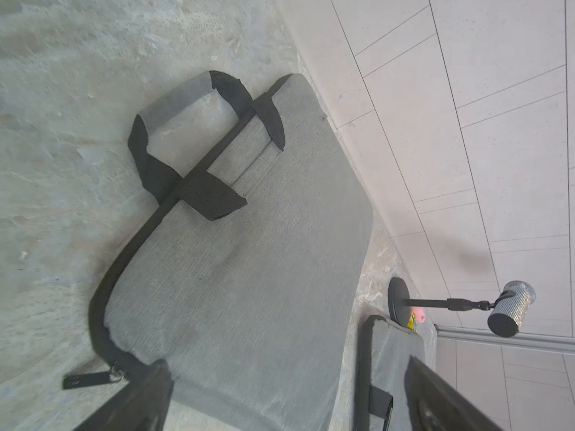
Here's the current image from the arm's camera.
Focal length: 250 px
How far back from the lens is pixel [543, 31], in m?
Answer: Looks like 0.341 meters.
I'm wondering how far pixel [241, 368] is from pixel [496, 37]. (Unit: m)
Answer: Somewhere around 0.524 meters.
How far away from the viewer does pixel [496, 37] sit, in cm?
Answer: I'd say 36.0 centimeters.
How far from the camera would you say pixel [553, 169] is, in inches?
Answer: Looks like 17.1 inches.
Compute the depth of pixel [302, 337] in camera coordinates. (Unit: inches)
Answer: Depth: 10.7 inches.
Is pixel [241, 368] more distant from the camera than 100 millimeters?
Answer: yes
